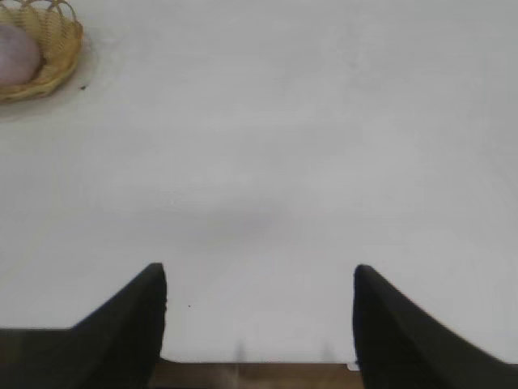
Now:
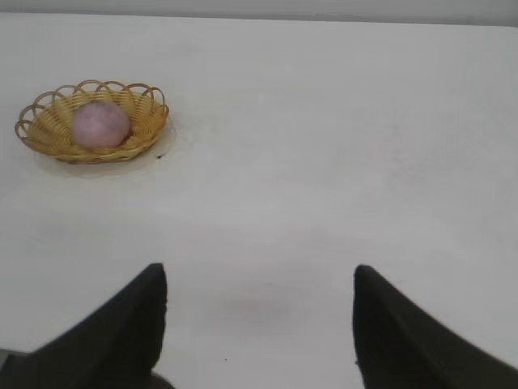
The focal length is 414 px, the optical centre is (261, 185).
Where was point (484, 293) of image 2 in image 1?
[446, 202]
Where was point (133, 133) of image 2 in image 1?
[47, 61]
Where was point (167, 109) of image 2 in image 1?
[80, 27]
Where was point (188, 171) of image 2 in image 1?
[119, 102]
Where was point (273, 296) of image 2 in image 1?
[232, 233]
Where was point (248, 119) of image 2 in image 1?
[182, 29]
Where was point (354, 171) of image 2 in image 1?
[307, 81]
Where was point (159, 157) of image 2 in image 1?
[82, 88]
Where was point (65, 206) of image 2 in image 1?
out of view
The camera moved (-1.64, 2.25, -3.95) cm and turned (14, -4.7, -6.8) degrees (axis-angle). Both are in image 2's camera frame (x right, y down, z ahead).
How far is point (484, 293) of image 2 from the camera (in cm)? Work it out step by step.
In image 1: (446, 202)
Lens distortion: small
Without the rotation = (446, 202) rotated by (-14, 4.7, 6.8) degrees = (489, 336)
Parallax in y = 336 - 293 = 43 px
Pixels from centre = 336 - 185 = 151 px
Depth = (focal length * move down - pixels from centre * move ahead) / parallax = (414 * 2.25 - 151 * (-3.95)) / 43 = (931.5 - (-596.45)) / 43 = 1527.95 / 43 = 35.5 cm
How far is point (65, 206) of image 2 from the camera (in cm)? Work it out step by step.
In image 1: out of view, so can't triangulate
Depth ≈ 43.2 cm
